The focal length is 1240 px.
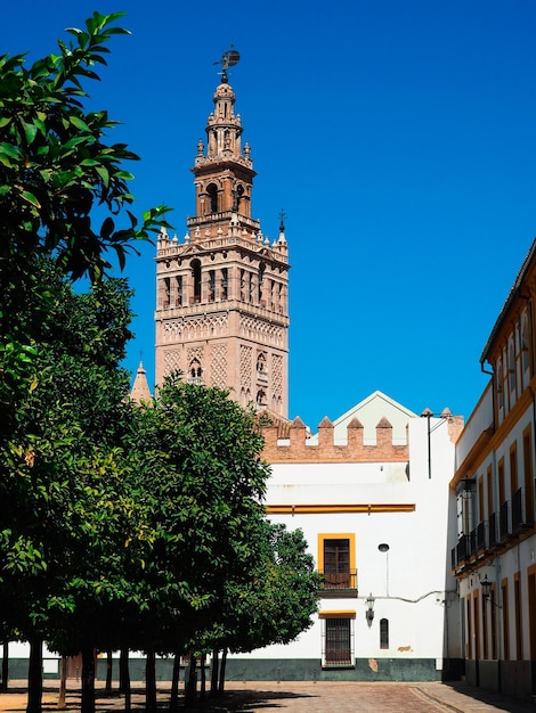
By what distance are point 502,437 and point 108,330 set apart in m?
12.9

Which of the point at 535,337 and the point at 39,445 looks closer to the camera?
the point at 39,445

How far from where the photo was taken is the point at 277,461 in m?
49.5

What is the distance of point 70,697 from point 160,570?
18346mm

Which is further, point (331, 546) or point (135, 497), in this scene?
point (331, 546)

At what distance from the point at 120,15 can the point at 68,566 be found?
8540 mm

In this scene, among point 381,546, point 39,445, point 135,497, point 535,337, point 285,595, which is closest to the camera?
point 39,445

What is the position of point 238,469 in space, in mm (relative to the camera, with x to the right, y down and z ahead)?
(-507, 1979, 21625)

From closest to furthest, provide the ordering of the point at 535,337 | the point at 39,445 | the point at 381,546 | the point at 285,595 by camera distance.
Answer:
the point at 39,445, the point at 535,337, the point at 285,595, the point at 381,546

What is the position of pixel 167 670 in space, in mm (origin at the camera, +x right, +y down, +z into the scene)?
(-3681, 11460, 45219)

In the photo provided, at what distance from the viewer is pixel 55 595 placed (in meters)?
16.4

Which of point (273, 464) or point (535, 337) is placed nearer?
point (535, 337)

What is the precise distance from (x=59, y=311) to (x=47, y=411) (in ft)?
16.5

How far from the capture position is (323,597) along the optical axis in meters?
45.0

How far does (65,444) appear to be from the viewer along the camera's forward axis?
545 inches

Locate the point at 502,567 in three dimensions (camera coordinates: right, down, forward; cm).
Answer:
(577, 521, 3052)

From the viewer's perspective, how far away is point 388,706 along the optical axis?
28.6 meters

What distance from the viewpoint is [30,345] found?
9234 millimetres

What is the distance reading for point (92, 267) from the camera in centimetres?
779

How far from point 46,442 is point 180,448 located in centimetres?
785

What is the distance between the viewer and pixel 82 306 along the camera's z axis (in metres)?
20.7

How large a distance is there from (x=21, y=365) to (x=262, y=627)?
79.1 ft

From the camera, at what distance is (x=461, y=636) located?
145 ft
